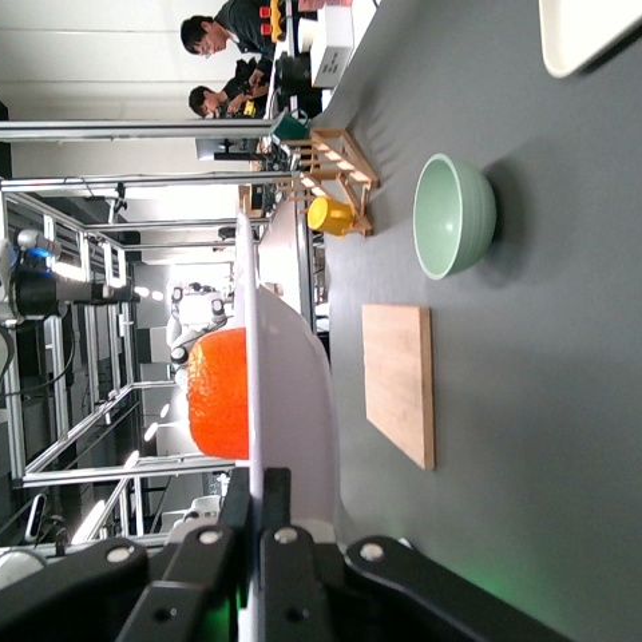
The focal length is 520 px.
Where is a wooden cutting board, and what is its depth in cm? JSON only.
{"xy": [397, 331], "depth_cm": 84.9}
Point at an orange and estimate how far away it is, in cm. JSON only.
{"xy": [217, 360], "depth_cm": 22.3}
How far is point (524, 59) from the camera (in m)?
0.48
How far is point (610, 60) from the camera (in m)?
0.38
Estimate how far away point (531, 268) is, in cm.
48.7
